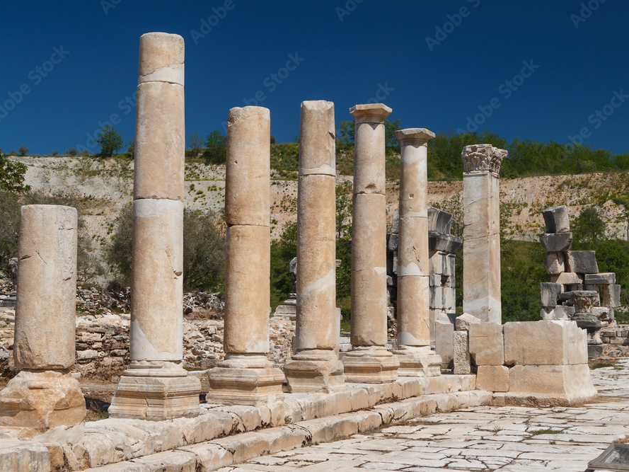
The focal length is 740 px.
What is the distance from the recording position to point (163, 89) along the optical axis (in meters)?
7.63

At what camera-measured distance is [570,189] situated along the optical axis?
206 ft

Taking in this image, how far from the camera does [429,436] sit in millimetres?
8888

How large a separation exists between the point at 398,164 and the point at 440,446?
60016 mm

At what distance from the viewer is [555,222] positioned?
85.6ft

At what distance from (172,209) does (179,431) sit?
2.20 metres

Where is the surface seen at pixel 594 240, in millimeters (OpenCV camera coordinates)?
(17049, 301, 45569)

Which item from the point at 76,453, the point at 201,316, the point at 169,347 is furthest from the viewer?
the point at 201,316

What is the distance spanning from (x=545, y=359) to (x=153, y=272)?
776cm

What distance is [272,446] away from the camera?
7.60 metres

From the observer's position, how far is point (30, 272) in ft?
20.1

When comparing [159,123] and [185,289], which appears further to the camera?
[185,289]

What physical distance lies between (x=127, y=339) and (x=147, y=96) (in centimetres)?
1091

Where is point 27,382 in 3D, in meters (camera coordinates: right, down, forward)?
(-2.29, 1.17, 5.89)

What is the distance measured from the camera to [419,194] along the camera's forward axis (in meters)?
13.7

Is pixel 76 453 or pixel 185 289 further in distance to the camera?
pixel 185 289

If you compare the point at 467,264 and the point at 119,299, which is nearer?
the point at 467,264

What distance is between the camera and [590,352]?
23.7m

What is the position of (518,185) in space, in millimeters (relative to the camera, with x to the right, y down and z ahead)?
(17882, -4456, 65396)

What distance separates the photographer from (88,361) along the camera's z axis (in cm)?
1644

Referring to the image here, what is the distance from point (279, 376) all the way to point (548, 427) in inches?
145

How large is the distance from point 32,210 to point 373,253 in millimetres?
6279

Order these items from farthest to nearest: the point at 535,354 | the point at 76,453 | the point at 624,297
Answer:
the point at 624,297, the point at 535,354, the point at 76,453
